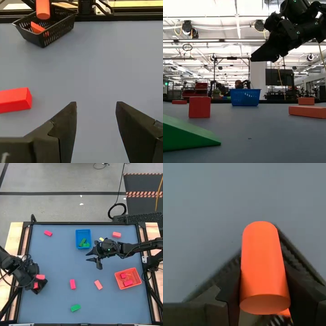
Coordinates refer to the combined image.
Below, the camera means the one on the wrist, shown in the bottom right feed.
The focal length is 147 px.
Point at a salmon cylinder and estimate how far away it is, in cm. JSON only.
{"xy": [261, 271], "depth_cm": 8.6}
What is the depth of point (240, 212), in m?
0.213
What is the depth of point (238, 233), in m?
0.211
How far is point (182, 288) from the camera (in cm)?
19.5
